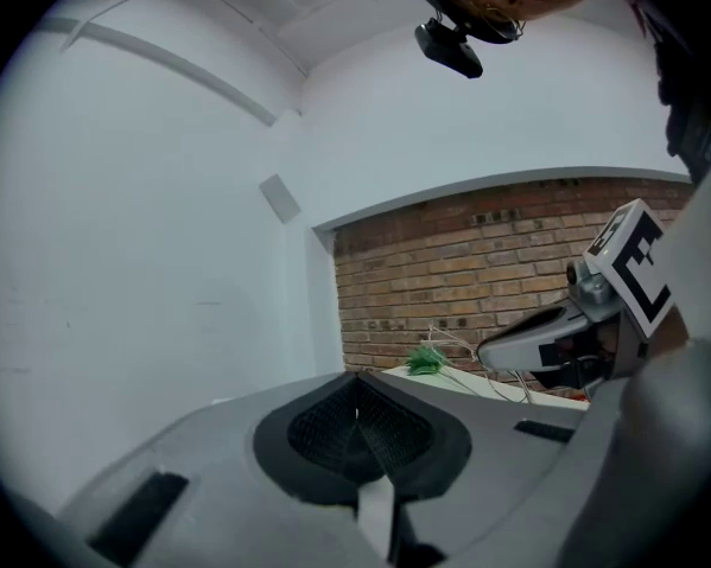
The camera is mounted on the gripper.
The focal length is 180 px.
depth difference (the surface at (362, 343) farther than the surface at (236, 311)):
25.1 cm
deeper of the surface at (299, 238) and the surface at (218, 205):
The surface at (299, 238)
the surface at (302, 164) camera depth:
84.9 cm
the surface at (406, 326) distance to camera:
77.0 cm
distance from the surface at (299, 238) to the surface at (302, 164):
43.9 cm
